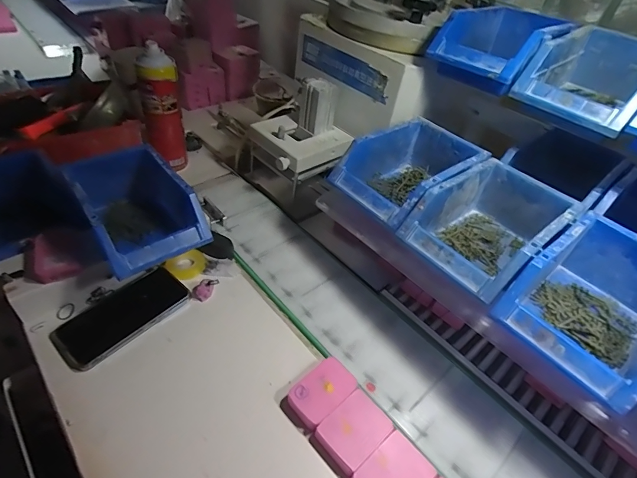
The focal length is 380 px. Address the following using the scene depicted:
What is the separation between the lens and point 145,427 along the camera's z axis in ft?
1.264

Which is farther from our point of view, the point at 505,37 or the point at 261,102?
the point at 261,102

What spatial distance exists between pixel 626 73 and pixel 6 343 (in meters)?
0.981

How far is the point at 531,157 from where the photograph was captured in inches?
22.91

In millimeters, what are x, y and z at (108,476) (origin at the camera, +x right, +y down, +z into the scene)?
(-193, 217, 349)

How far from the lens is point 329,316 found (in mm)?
500

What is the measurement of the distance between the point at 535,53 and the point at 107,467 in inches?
24.79

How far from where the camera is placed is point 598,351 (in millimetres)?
380

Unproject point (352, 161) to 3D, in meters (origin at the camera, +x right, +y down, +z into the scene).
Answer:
(0.044, -0.101, 0.497)

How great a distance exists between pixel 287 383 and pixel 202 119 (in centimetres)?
62.9

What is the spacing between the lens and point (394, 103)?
0.577 meters

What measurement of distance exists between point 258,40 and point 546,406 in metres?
1.099

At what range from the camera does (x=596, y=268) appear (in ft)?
1.459

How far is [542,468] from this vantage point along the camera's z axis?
0.402 meters

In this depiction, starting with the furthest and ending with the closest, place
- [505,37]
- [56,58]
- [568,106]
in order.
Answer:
[56,58], [505,37], [568,106]

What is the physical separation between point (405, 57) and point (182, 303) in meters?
0.468

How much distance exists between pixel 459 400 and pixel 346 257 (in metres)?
0.268

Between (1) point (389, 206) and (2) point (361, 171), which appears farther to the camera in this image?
(2) point (361, 171)

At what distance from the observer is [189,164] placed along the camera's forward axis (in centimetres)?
74.2

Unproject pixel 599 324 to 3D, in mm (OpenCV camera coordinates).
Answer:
(289, 87, 403)

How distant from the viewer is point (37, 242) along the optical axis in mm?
458

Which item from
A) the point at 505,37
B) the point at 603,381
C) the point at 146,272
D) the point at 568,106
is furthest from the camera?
the point at 505,37

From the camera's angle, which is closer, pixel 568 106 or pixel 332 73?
pixel 568 106
